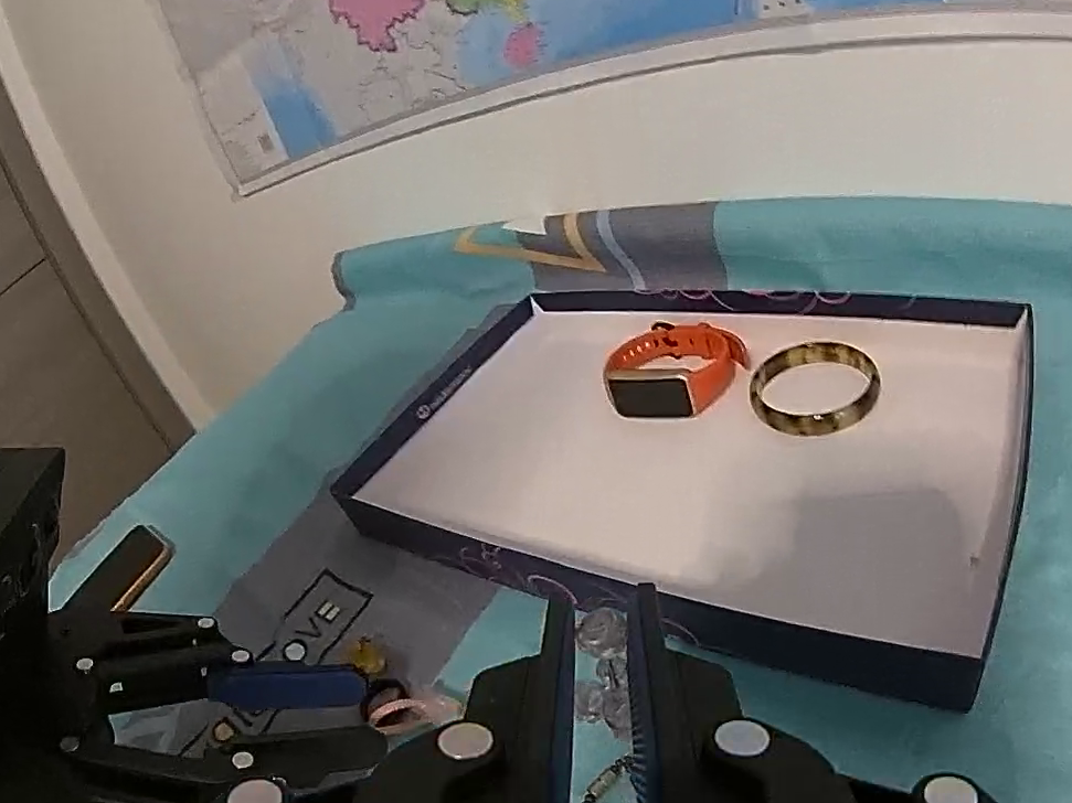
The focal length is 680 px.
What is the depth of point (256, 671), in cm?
21.3
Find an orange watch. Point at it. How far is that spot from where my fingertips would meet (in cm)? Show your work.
Where the fingertips would meet: at (601, 630), depth ~ 12.9 cm
Orange watch: at (637, 391), depth ~ 32.2 cm
Ahead = object depth - fingertip depth = 32.2 - 12.9 = 19.3 cm
Right of the fingertips ~ 1.9 cm
Down from the fingertips ~ -6.2 cm
Straight-line distance = sqrt(ahead**2 + right**2 + down**2) = sqrt(19.3**2 + 1.9**2 + (-6.2)**2) = 20.4 cm
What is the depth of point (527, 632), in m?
0.256
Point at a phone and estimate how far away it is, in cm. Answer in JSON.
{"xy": [140, 555], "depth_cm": 38.9}
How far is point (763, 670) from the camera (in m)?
0.209
